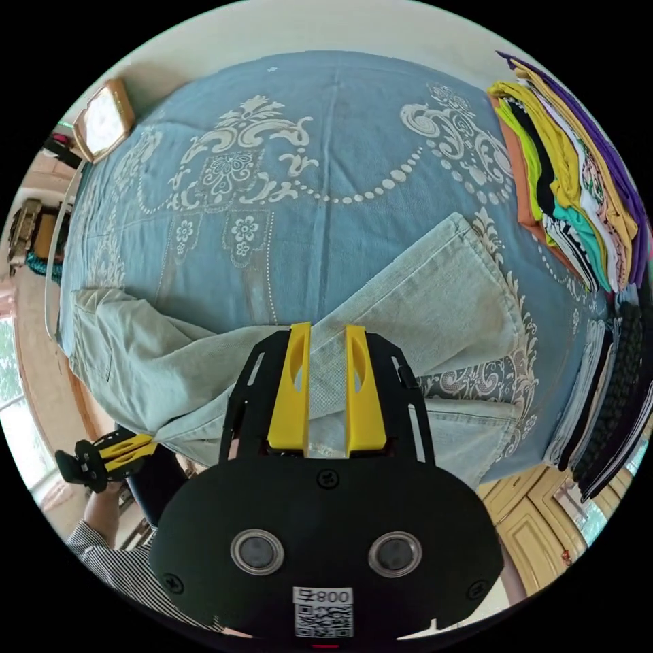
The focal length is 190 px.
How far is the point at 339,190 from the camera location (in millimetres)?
212

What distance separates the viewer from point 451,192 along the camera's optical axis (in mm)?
200

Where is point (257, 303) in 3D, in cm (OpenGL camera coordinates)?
(-9.4, 3.8, -23.8)

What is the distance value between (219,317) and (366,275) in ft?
0.677

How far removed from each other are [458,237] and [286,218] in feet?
0.763

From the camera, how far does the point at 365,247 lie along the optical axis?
22.2 cm

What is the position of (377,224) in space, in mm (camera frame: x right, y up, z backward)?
(60, 137, -216)

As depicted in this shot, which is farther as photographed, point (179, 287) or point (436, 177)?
point (179, 287)

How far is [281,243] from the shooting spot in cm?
22.6

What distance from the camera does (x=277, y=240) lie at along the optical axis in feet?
0.741

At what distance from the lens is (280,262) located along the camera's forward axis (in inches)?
9.04

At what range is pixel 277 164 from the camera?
0.686 feet

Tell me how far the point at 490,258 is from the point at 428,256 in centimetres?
10.9

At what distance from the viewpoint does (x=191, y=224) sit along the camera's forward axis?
0.227 metres

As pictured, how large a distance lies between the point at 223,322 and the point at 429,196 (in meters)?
0.337

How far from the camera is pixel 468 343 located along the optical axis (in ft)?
0.742

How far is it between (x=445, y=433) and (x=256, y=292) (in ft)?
1.085

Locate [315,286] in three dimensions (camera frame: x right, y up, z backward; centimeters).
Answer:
(-1.8, 5.7, -23.2)

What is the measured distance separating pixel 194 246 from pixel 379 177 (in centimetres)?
28.7
